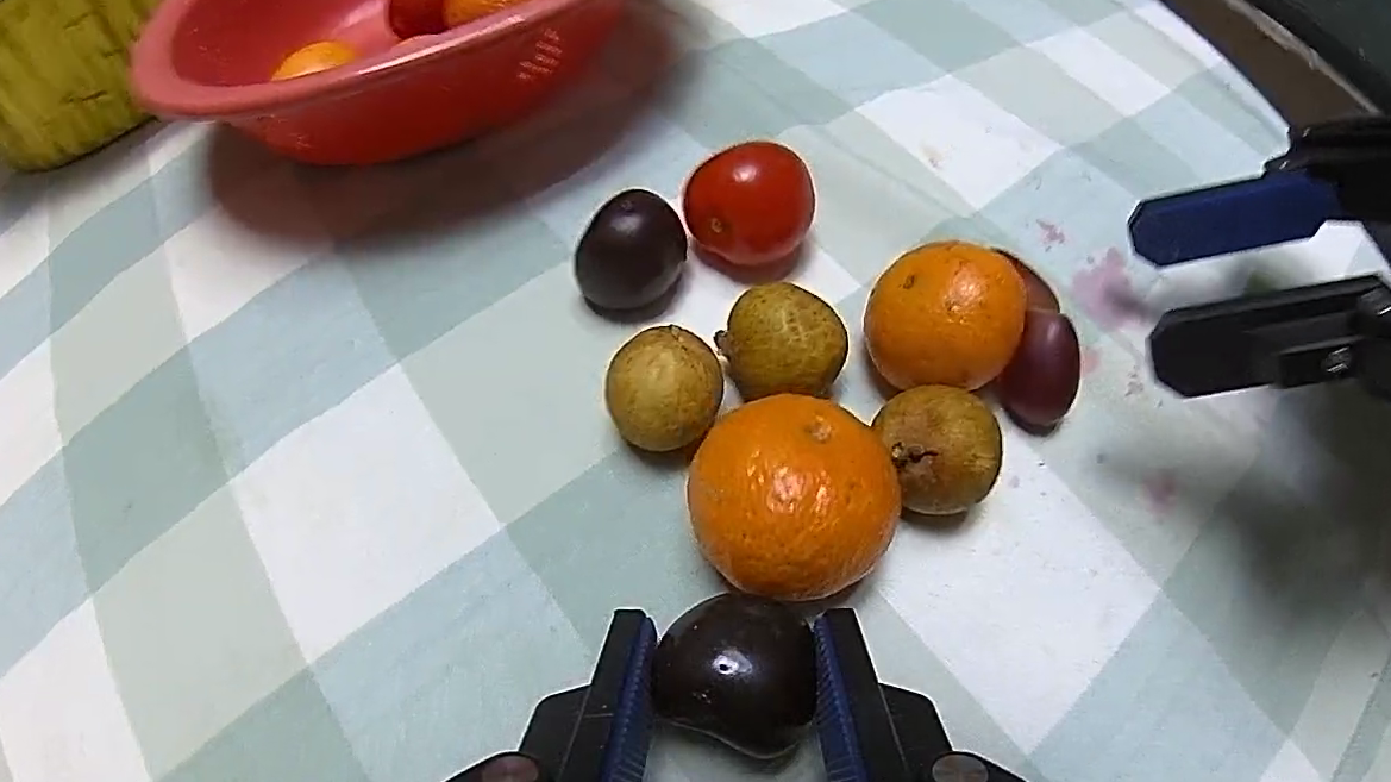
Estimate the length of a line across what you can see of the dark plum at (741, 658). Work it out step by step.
Physical size ≈ 2.5 cm
Edges: (721, 745), (755, 599)
Apparent size = √((755 - 721)² + (745 - 599)²) = 150 px
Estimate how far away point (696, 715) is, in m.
0.112
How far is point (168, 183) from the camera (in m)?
0.200
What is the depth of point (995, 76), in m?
0.241
